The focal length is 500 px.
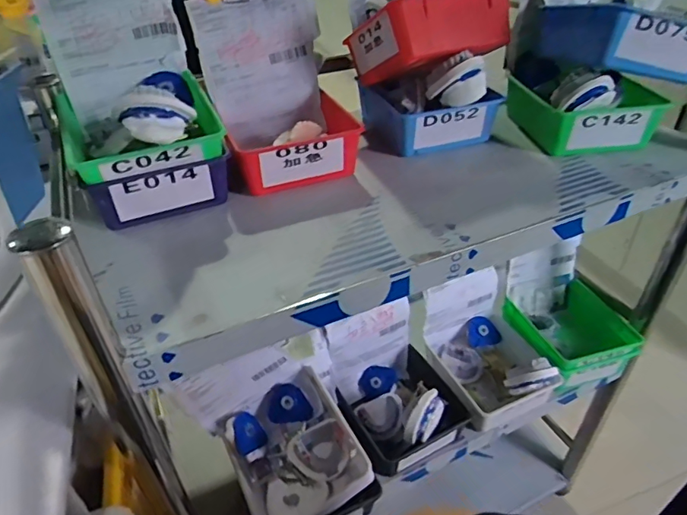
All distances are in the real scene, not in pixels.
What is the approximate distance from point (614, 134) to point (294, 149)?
0.410 m

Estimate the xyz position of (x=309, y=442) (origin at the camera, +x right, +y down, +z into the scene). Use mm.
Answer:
(-44, 241, 648)

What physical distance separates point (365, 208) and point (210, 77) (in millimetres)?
287

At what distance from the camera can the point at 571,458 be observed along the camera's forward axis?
1.091m

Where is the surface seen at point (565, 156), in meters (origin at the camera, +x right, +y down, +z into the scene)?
(0.286, -0.130, 0.638)

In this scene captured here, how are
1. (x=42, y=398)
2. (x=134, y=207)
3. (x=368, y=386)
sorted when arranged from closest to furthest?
(x=42, y=398) → (x=134, y=207) → (x=368, y=386)

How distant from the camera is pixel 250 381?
0.665m

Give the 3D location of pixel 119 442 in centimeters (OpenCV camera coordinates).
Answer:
(-19.6, 16.2, 43.5)

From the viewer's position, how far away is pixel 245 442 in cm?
66.1

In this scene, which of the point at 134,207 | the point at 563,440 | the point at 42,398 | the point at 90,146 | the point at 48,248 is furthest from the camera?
the point at 563,440

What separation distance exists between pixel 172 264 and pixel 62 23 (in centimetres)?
29.2

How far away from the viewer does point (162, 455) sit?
479 mm

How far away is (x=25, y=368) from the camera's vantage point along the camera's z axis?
1.628 ft

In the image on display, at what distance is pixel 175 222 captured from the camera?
21.69 inches

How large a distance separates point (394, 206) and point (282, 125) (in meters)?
0.240

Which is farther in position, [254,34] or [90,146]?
[254,34]

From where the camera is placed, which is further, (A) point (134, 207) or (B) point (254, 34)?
(B) point (254, 34)

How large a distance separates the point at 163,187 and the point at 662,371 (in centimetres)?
147.9

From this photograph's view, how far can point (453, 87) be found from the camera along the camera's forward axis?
0.616 meters

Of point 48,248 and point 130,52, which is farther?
point 130,52

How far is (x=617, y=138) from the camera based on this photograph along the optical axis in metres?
0.637

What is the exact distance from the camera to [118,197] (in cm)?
50.9

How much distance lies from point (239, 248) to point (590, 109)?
0.440m
